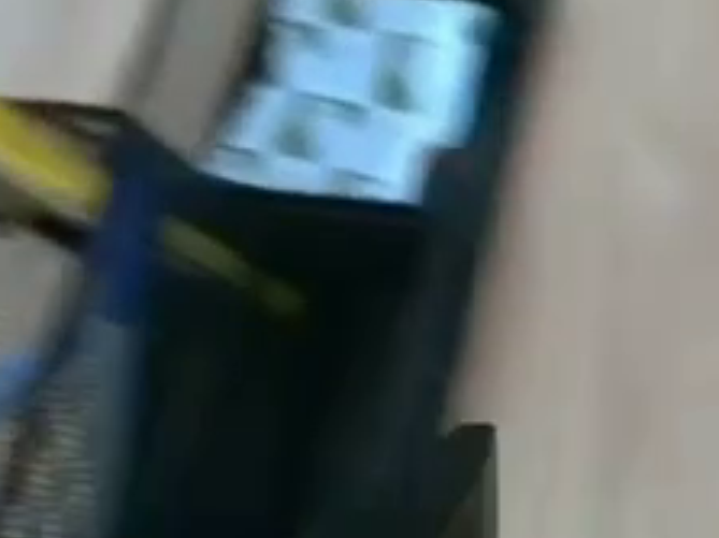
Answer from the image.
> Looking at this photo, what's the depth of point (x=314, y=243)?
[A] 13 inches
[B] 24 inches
[A]
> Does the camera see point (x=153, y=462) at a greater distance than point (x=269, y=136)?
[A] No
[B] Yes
[A]
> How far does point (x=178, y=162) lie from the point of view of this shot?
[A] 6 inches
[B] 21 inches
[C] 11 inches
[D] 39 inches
[C]
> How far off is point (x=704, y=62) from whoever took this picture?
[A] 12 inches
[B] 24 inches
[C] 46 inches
[A]
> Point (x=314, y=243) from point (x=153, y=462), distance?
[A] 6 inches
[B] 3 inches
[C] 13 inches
[B]
